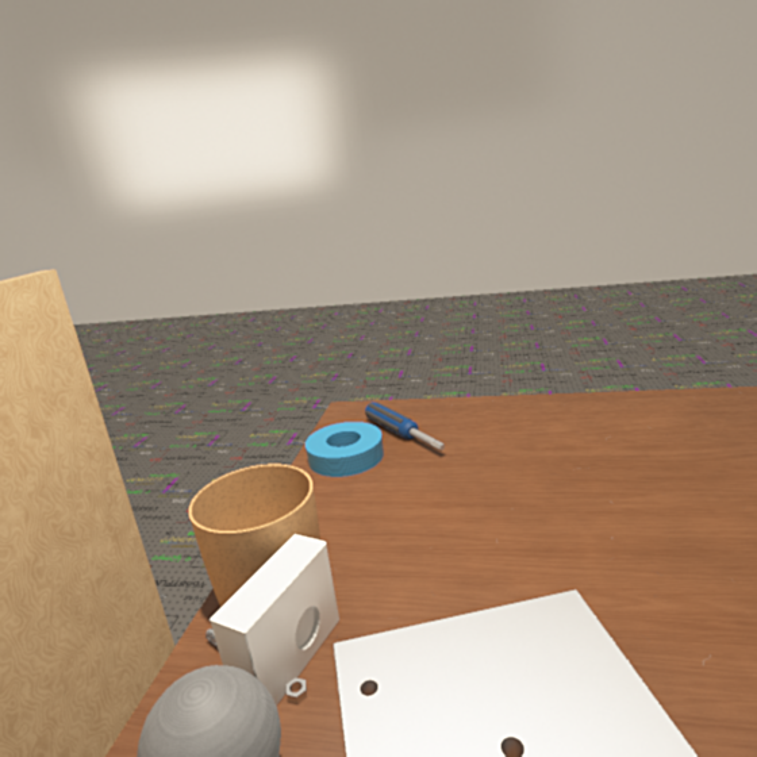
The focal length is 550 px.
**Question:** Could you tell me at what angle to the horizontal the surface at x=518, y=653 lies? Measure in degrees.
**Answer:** 0°.

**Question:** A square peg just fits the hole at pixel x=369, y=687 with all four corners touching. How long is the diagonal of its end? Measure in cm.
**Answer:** 1 cm.

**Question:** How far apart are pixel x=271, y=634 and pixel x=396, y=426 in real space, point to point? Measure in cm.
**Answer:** 28 cm.

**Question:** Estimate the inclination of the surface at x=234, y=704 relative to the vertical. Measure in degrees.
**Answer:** 55°.

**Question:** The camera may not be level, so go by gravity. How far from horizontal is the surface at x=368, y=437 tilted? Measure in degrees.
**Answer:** 1°.

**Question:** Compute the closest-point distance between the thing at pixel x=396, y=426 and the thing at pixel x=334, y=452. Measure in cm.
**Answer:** 2 cm.

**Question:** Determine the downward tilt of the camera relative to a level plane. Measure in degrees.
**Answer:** 20°.

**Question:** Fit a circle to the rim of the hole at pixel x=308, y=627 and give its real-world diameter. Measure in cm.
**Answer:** 2 cm.

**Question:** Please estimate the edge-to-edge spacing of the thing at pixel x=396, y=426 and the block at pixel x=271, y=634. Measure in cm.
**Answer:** 19 cm.

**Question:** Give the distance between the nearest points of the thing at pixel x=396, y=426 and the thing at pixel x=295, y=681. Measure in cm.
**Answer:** 24 cm.

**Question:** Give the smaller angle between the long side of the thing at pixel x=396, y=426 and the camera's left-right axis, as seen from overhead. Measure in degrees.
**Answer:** 57°.

